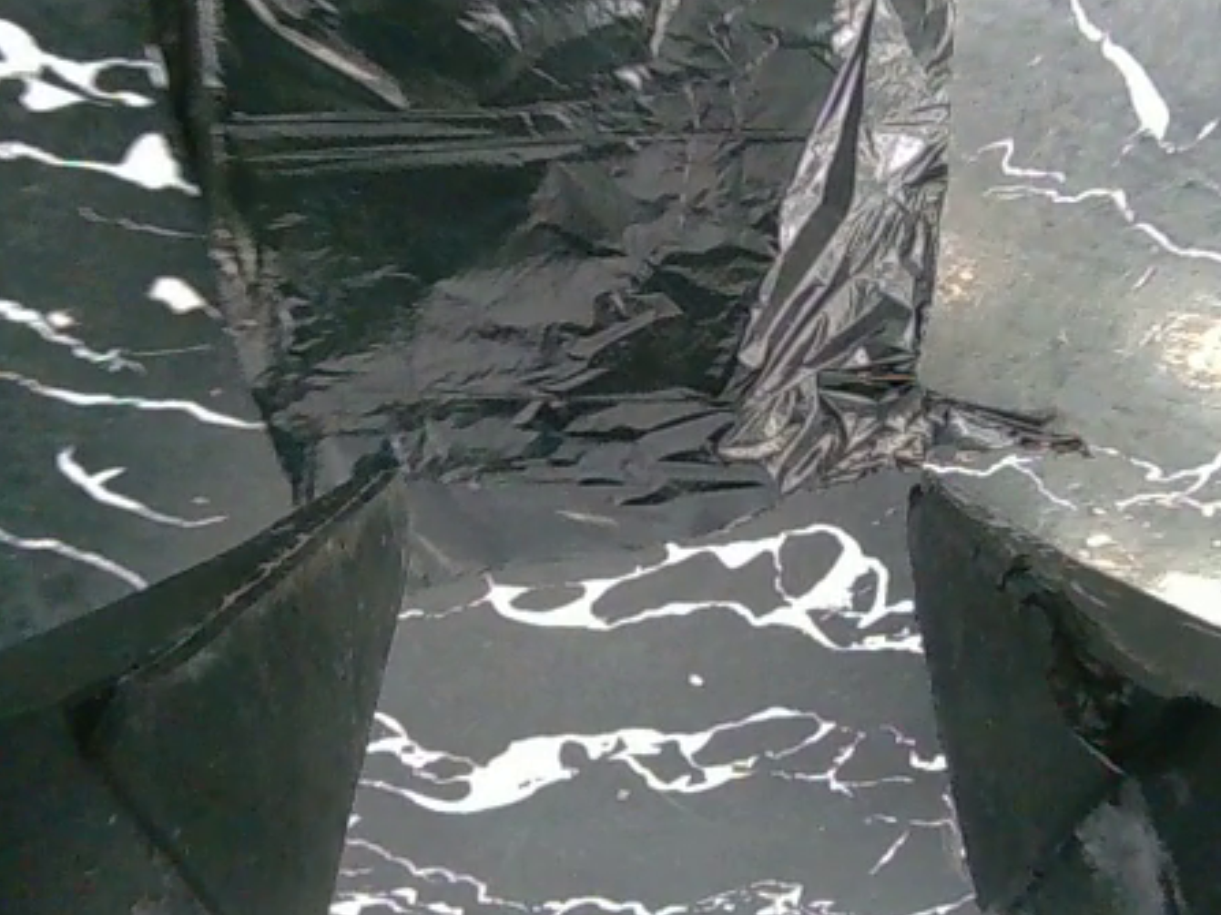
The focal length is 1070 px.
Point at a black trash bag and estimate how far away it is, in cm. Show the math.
Pixel: (558, 9)
Endpoints: (193, 138), (950, 45)
Span in pixels = sqrt((950 - 193)**2 + (138 - 45)**2) = 763 px
Actual span ~ 11.3 cm
Depth = focal length * actual span / span in pixels = 1070 * 11.3 / 763 = 15.8 cm
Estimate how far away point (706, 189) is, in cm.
16.4
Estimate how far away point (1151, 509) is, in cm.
21.2
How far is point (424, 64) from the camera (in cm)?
15.2
